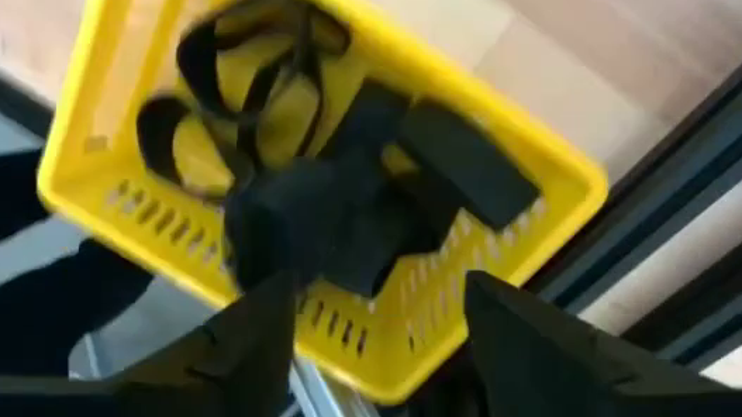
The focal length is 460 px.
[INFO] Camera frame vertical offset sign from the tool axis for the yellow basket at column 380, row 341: down
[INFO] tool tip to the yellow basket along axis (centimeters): 6.1
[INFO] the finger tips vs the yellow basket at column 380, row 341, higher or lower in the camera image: higher
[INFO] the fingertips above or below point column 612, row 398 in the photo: above
